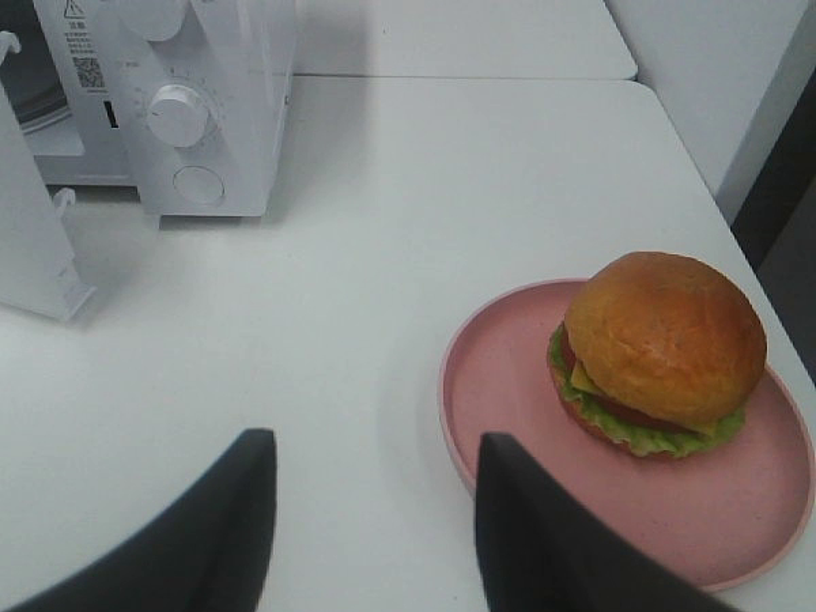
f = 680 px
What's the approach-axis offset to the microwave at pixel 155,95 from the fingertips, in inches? Around 14.0 in to go.
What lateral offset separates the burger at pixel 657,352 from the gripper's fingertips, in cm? My estimate is 14.3 cm to the right.
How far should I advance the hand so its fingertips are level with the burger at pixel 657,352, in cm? Around 20.8 cm to go.
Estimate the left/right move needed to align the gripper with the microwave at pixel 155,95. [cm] That's 13.6 cm to the left.
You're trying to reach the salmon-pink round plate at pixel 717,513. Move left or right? The salmon-pink round plate at pixel 717,513? right.
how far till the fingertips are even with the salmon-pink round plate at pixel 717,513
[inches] 7.8 in forward.
